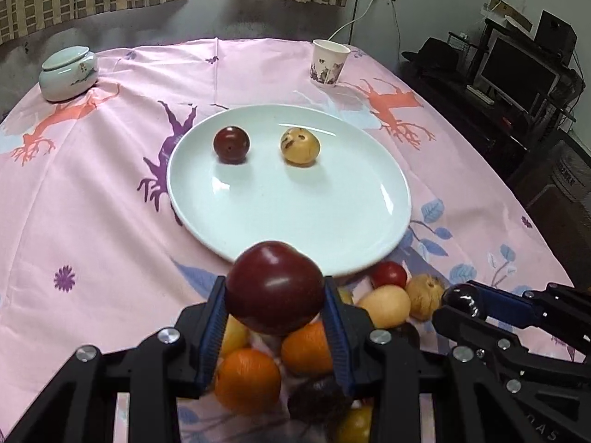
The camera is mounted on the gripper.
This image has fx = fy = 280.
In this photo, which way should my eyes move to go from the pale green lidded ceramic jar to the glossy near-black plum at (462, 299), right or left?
right
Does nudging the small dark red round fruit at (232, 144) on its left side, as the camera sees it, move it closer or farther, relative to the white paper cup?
closer
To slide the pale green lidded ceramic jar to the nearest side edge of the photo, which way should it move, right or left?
left
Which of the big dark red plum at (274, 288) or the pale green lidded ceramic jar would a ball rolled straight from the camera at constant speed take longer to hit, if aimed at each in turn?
the pale green lidded ceramic jar
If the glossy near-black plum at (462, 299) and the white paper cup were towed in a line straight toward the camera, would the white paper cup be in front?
no
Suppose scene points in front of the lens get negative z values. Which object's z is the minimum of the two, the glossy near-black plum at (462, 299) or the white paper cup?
the white paper cup
